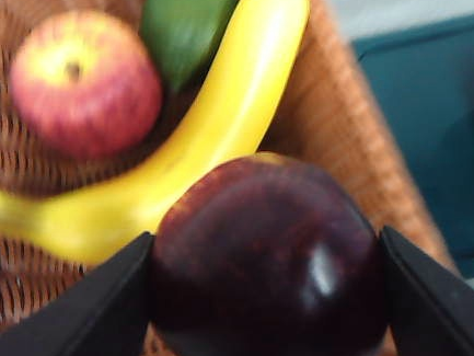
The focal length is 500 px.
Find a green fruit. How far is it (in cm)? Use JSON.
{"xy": [187, 14], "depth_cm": 27.2}
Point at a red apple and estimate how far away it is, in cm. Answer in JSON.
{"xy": [84, 83], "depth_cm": 24.1}
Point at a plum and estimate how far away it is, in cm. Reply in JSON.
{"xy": [267, 272], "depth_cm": 9.3}
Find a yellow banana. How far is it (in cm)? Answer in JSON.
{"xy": [208, 136], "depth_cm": 25.4}
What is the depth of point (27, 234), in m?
0.215
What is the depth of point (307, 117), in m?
0.288
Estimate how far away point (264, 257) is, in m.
0.094
